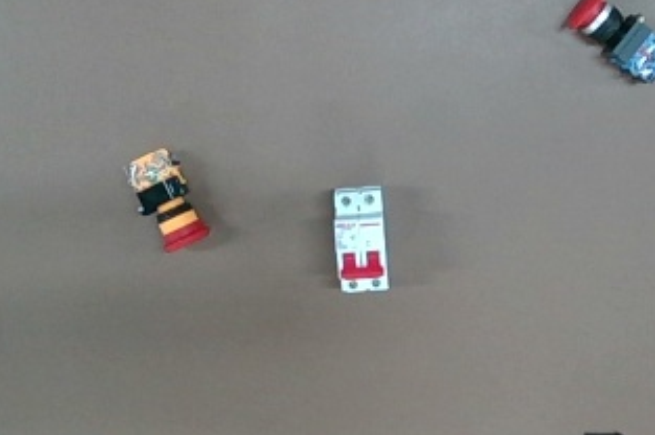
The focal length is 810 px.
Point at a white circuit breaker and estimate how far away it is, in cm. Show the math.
Position in the image: (358, 205)
Edges: (356, 189), (364, 291)
Span in the image = √((364 − 356)² + (291 − 189)²) = 102 px
Real span ≈ 7.6 cm
Distance = focal length × real span / span in the image = 810 × 7.6 / 102 = 60.4 cm
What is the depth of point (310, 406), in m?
0.667
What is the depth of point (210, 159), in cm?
64.4
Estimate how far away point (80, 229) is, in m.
0.648
